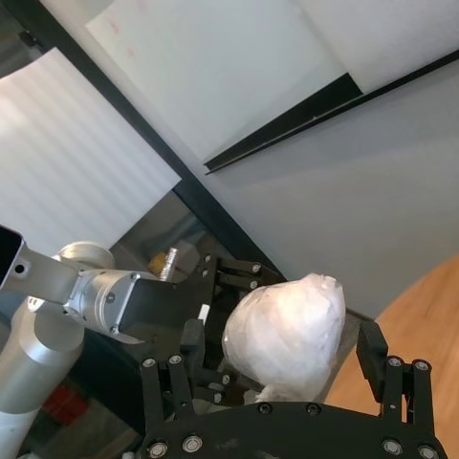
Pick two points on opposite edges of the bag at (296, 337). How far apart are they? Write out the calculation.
Real span ≈ 5.0 cm
Edge pixels: (222, 337), (340, 337)
Span in pixels = 340 − 222 = 118 px
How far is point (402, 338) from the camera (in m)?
0.52
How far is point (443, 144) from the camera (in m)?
0.63
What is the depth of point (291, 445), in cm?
9.8
